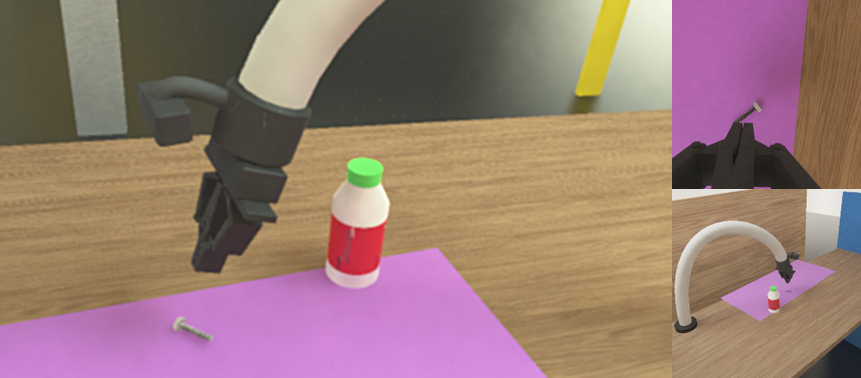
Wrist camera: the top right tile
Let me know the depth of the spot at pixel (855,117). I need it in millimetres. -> The depth is 187 mm.
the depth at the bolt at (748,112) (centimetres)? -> The depth is 17.3 cm.
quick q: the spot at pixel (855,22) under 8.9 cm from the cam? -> Nope.
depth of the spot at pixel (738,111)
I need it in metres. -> 0.180 m from the camera.
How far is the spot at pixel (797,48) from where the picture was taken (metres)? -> The depth is 0.188 m.
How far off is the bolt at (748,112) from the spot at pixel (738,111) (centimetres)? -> About 1.4 cm apart.
